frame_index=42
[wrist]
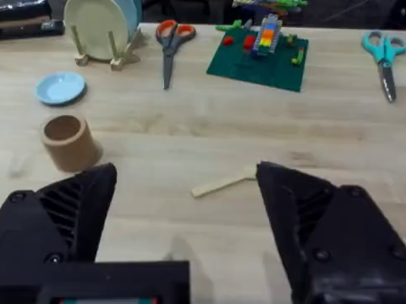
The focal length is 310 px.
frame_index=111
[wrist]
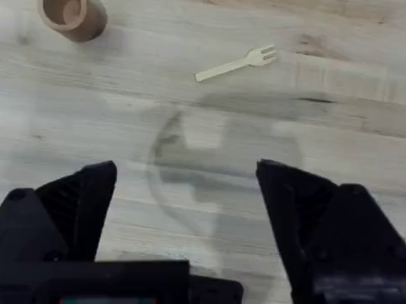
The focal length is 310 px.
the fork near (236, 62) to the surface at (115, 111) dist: 18 centimetres.
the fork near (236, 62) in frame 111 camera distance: 41 centimetres.
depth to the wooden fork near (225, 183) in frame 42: 39 centimetres.
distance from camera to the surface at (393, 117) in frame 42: 48 centimetres.
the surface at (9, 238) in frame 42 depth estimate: 11 centimetres.
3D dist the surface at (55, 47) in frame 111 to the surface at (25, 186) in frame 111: 20 centimetres.
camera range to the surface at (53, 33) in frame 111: 40 centimetres.
